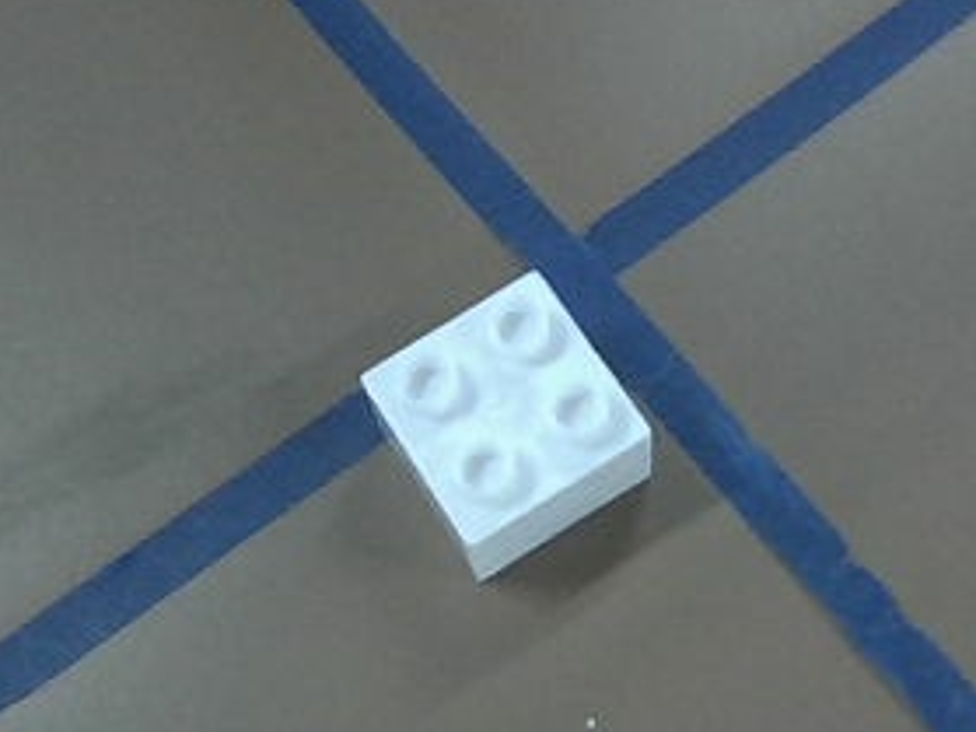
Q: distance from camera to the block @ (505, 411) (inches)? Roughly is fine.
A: 9 inches
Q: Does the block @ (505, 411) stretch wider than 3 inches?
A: nope
